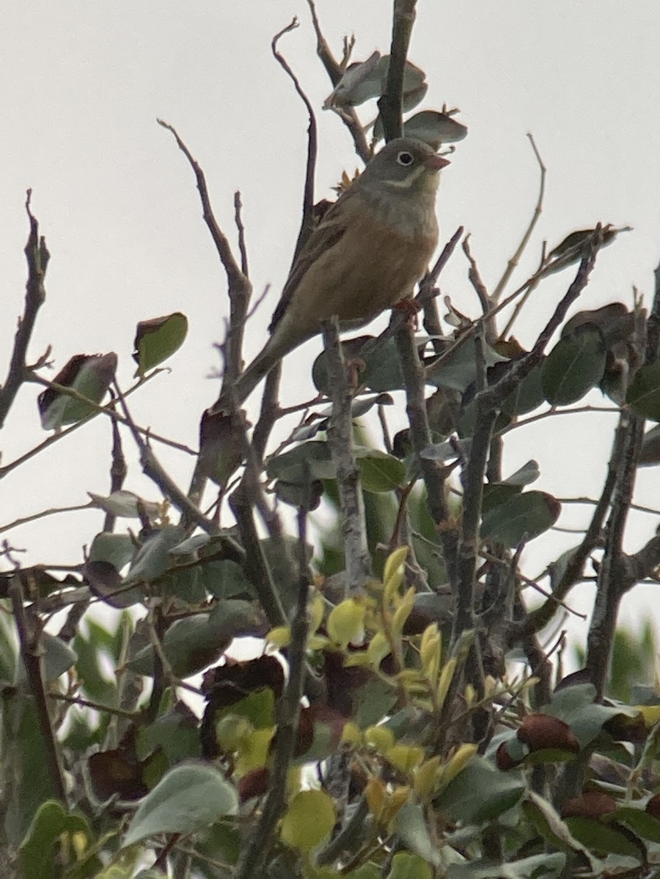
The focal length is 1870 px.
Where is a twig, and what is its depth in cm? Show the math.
Location: (614, 554)
Endpoints: (598, 697), (633, 412)
Apparent size = sqrt((633 - 598)^2 + (697 - 412)^2) = 287 px
Real size: about 12.5 cm
Depth = focal length * real size / apparent size = 1870 * 12.5 / 287 = 81.4 cm
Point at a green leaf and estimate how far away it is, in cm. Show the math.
Location: (202, 637)
Endpoints: (133, 671), (260, 611)
Apparent size = sqrt((260 - 133)^2 + (671 - 611)^2) = 140 px
Real size: about 6.0 cm
Depth = focal length * real size / apparent size = 1870 * 6.0 / 140 = 80.1 cm
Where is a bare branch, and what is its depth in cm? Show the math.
Location: (346, 461)
Endpoints: (330, 321), (359, 590)
Apparent size = sqrt((359 - 330)^2 + (590 - 321)^2) = 271 px
Real size: about 11.9 cm
Depth = focal length * real size / apparent size = 1870 * 11.9 / 271 = 82.1 cm
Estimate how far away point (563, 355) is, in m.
0.83
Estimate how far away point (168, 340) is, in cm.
88.2
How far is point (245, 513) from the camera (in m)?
0.73
